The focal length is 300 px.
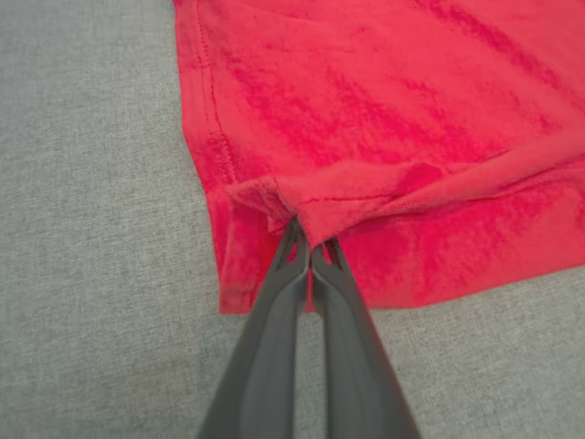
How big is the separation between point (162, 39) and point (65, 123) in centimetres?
6.8

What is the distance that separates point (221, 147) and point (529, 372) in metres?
0.174

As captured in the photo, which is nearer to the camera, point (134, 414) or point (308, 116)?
point (134, 414)

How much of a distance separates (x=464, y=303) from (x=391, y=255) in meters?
0.038

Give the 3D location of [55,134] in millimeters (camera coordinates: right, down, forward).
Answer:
(-115, -41, 142)

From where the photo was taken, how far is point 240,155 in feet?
0.466

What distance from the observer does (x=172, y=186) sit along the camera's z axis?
13.7 centimetres

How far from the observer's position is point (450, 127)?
0.507ft

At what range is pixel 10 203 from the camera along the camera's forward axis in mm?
132

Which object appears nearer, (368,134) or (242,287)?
(242,287)

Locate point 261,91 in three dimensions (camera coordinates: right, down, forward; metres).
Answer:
(-0.016, -0.068, 0.155)

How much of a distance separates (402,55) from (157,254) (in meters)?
0.170

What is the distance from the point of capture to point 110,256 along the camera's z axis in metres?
0.128

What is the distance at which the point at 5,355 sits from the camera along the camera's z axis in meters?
0.117

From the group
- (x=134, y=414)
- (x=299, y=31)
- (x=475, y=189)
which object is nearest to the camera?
(x=134, y=414)

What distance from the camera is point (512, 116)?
0.159 metres

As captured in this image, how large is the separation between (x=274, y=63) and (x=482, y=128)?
0.390ft

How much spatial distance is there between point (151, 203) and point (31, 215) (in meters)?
0.053

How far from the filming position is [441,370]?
0.124 m

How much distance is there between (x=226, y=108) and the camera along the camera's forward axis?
0.151 metres

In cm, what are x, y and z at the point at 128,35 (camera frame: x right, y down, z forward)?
(-9.2, -10.3, 16.0)

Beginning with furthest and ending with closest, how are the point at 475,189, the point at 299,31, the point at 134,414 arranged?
1. the point at 299,31
2. the point at 475,189
3. the point at 134,414

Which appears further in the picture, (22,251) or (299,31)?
(299,31)
